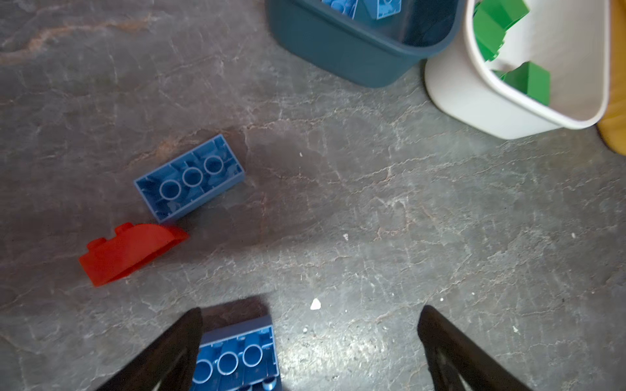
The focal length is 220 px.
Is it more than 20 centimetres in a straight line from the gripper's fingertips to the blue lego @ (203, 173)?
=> no
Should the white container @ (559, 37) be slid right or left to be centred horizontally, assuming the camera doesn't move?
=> left
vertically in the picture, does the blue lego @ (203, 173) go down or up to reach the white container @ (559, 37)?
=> up
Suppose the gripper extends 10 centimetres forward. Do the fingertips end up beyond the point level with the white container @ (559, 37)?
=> no
